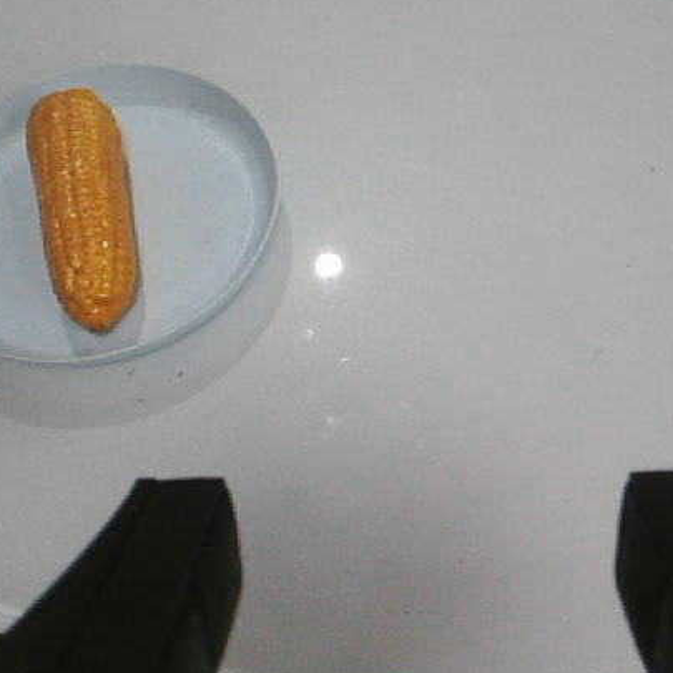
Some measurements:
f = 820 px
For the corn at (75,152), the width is 4.2 centimetres.
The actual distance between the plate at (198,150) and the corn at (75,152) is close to 7.3 centimetres.
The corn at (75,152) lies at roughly 39.9 centimetres from the camera.
